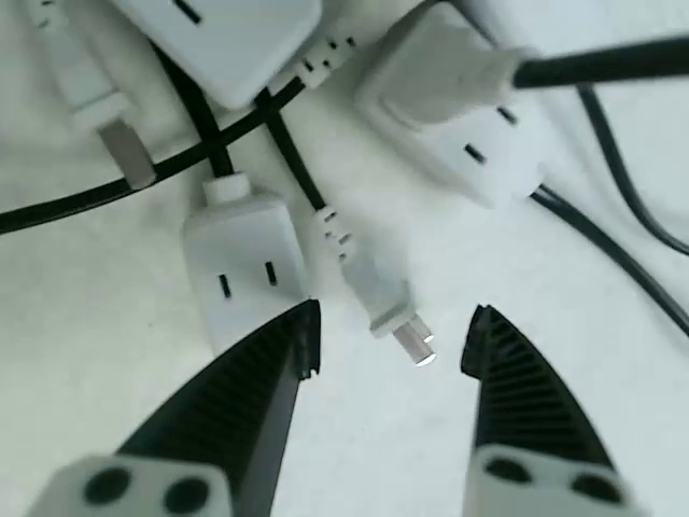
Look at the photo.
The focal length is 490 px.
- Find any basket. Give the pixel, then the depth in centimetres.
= Not in this picture.
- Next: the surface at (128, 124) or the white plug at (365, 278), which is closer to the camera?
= surface at (128, 124)
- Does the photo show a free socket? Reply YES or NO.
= YES.
